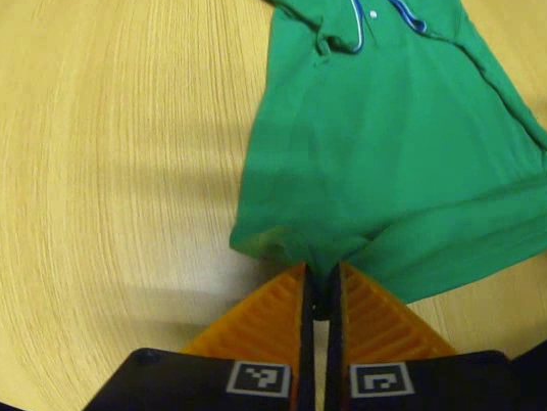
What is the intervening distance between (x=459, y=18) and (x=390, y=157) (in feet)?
0.72

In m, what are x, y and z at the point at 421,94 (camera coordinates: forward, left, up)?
(0.239, -0.124, 0.104)

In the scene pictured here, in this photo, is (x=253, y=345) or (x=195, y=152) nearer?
(x=253, y=345)

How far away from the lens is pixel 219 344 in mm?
91

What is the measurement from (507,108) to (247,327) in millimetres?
312

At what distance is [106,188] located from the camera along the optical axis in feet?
0.74

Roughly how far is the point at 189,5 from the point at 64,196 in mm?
226

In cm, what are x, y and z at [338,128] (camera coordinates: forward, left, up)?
(23.2, -4.8, 6.5)

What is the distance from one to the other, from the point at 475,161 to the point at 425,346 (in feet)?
0.70

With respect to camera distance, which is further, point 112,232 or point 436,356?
point 112,232

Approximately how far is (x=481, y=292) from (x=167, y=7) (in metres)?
0.41

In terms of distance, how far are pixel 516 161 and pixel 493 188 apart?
0.05 meters

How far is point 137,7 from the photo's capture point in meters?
0.25

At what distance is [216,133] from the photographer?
235mm

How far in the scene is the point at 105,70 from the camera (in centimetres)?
24.1

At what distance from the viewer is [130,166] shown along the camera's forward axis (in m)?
0.23

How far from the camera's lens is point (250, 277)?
0.22 metres

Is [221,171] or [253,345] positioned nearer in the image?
[253,345]

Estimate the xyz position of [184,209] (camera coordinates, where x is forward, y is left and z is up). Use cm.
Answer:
(22.7, 6.3, -0.5)

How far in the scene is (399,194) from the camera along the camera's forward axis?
22.3cm

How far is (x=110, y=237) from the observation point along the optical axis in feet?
0.73
